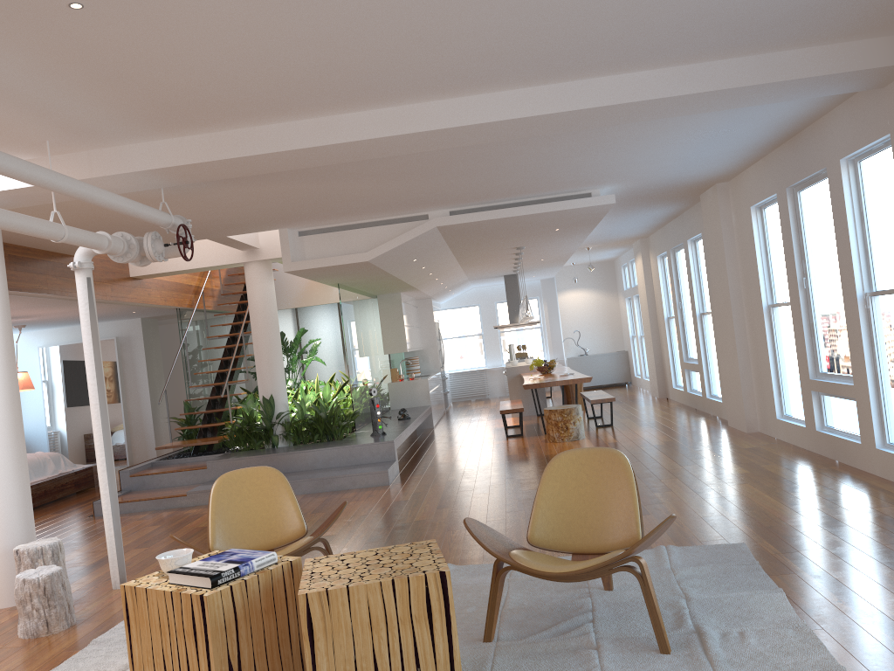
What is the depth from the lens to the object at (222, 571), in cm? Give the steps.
Edge pixels: (177, 584), (269, 551)
Real size across the line of sight ≈ 39.7 cm
Size in pixels = √((269 − 177)² + (584 − 551)²) = 98 px
Focal length ≈ 770 px
Distance = focal length × real size / size in pixels = 770 × 39.7 / 98 = 311.9 cm
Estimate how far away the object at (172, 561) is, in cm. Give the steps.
Edge pixels: (159, 564), (193, 550)
Real size across the line of sight ≈ 15.6 cm
Size in pixels = √((193 − 159)² + (564 − 550)²) = 37 px
Distance = focal length × real size / size in pixels = 770 × 15.6 / 37 = 324.6 cm
